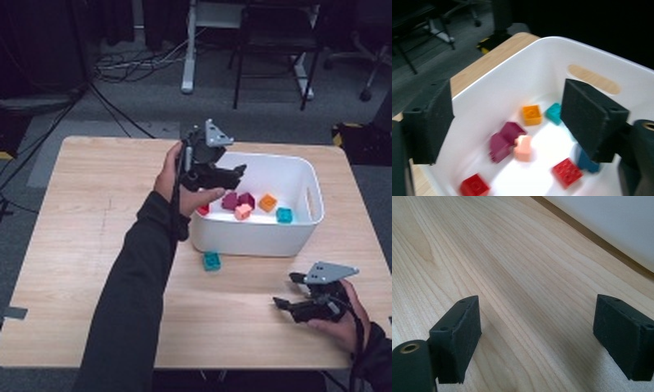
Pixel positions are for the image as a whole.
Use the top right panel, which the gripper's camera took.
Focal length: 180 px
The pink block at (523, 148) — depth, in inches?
Around 11.0 inches.
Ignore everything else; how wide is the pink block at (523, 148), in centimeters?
2.7 centimeters wide.
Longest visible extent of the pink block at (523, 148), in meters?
Roughly 0.044 meters at its longest.
